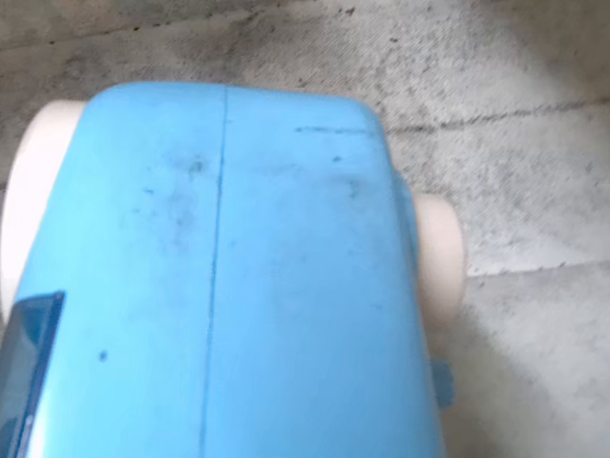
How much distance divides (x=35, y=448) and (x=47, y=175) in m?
0.04

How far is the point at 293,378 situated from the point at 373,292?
16 millimetres

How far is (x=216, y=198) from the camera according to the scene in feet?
0.26

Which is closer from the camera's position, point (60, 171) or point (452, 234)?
point (60, 171)

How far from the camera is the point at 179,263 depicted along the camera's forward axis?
0.07 m

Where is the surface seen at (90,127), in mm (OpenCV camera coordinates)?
(-35, -15, 80)

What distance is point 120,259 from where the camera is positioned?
7.0 centimetres

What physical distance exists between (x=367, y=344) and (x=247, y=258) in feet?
0.06

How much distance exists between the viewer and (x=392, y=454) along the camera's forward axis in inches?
2.70

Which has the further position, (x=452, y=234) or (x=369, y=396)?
(x=452, y=234)

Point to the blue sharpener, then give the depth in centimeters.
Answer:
(226, 353), 6.8 centimeters

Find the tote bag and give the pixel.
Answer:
(597,204)

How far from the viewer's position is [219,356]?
2.66 inches

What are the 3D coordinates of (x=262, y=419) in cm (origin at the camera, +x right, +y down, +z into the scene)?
(-0.6, 2.0, 6.6)

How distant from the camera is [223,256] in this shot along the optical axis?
0.07 metres

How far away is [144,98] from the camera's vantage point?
3.33 inches

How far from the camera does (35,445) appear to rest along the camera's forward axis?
0.06 m

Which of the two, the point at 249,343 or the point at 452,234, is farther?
the point at 452,234
